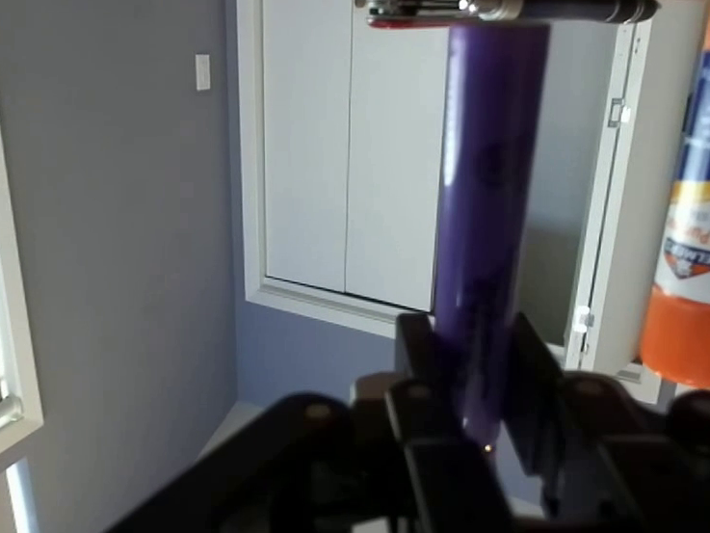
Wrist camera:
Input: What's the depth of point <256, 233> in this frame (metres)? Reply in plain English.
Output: The distance between the lens and point <256, 233> is 2.687 m.
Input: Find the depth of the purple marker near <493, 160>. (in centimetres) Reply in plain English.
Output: From the viewpoint of this photo, the purple marker near <493, 160> is 12.6 cm away.
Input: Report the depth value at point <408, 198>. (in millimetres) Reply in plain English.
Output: Point <408, 198> appears at a camera distance of 2426 mm.
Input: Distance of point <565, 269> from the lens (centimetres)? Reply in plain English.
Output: Point <565, 269> appears at a camera distance of 230.5 cm.
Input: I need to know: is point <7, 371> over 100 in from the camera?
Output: nope
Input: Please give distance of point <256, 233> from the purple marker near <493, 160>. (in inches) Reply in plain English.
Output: Between point <256, 233> and the purple marker near <493, 160>, the distance is 102.2 in.
